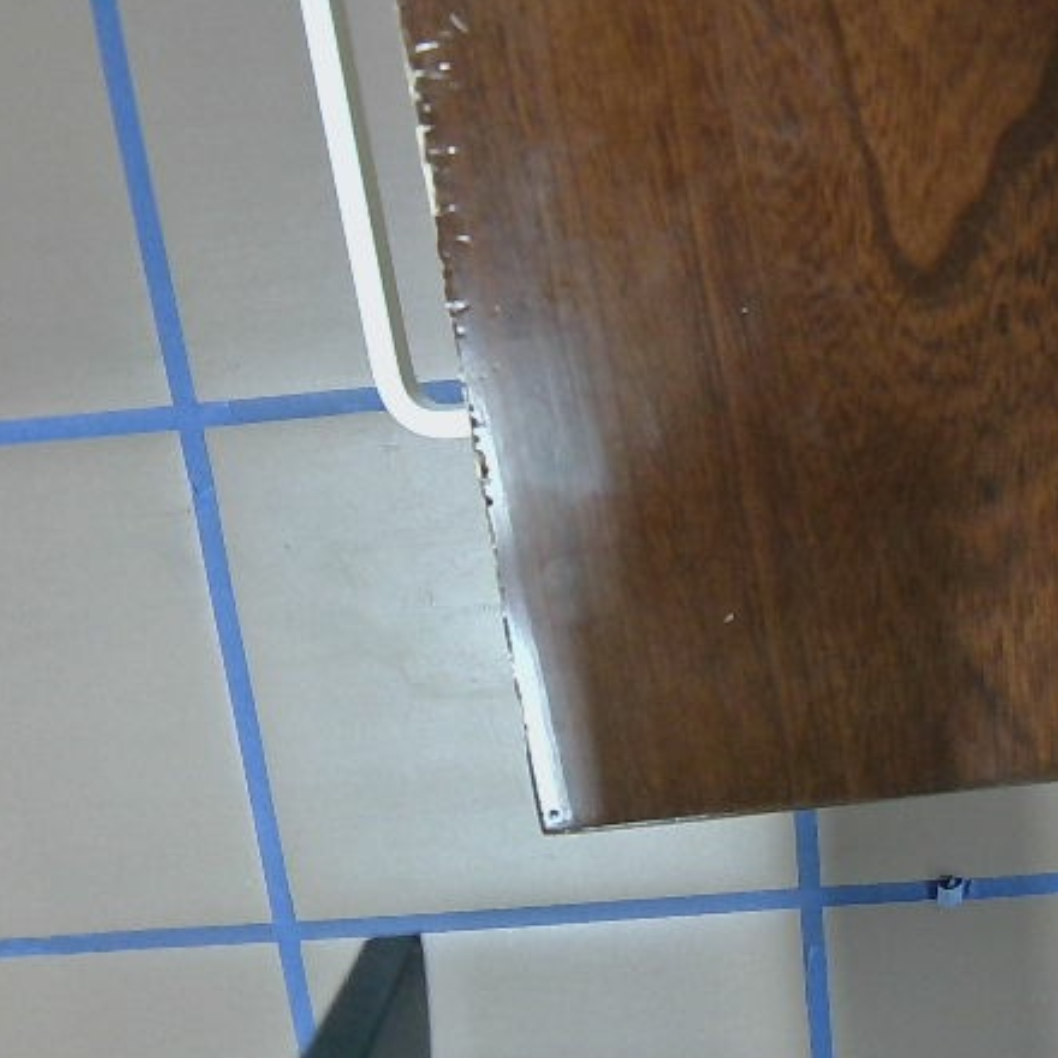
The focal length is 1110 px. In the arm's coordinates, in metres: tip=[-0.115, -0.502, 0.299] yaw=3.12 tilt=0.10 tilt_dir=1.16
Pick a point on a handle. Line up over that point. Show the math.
Handle: pixel (407, 402)
Where the gripper would land: (745, 717)
Gap right in the picture: about -0.088 m
Gap up in the picture: about 0.069 m
Picture right, in the arm's axes = (cos(yaw), sin(yaw)) = (cos(3.12), sin(3.12)) = (-1.000, 0.022)
Picture up, in the arm's axes = (-sin(yaw), cos(yaw)) = (-0.022, -1.000)
Move = gap right * picture right + gap up * picture up = -0.088 * (-1.000, 0.022) + 0.069 * (-0.022, -1.000) = (0.086, -0.071) m
New position = tip + move = (-0.115, -0.502) + (0.086, -0.071) = (-0.029, -0.573) m
Distance to move = sqrt(0.086^2 + (-0.071)^2) = 0.112 m
Lined up before moving (within 0.02 m)? 0.112 >= 0.02, so no
